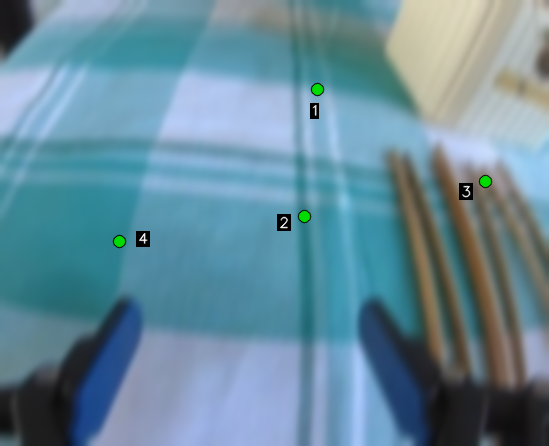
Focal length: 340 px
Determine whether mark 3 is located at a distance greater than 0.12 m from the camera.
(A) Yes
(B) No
A

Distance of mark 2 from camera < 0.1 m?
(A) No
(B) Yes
A

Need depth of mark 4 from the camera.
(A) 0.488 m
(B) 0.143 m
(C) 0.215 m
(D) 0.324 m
B

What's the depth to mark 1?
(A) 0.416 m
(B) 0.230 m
B

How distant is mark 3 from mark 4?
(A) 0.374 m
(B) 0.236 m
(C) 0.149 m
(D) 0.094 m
B

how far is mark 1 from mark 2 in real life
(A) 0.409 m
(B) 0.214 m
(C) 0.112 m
C

